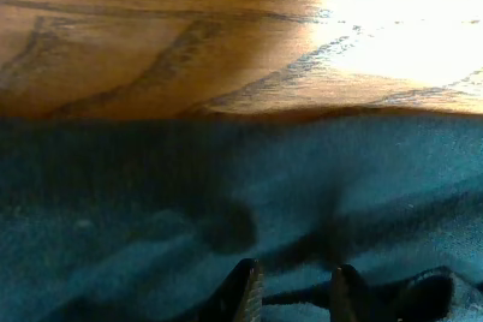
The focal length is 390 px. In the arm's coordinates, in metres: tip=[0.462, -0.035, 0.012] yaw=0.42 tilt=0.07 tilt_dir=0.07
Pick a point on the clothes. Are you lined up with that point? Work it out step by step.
Clothes: at (394, 189)
Going straight down, the gripper lands at: (293, 255)
Offset right in the picture: about 0.026 m
Offset up in the picture: about 0.018 m
Picture right, in the arm's axes = (cos(yaw), sin(yaw)) = (cos(0.42), sin(0.42)) = (0.913, 0.408)
Picture up, in the arm's axes = (-sin(yaw), cos(yaw)) = (-0.408, 0.913)
Move = offset right * picture right + offset up * picture up = 0.026 * (0.913, 0.408) + 0.018 * (-0.408, 0.913) = (0.016, 0.027) m
Goal = tip + move = (0.462, -0.035) + (0.016, 0.027) = (0.478, -0.008) m
Length of the move = sqrt(0.016^2 + 0.027^2) = 0.031 m
Lined up (within 0.02 m)? 0.031 >= 0.02, so no
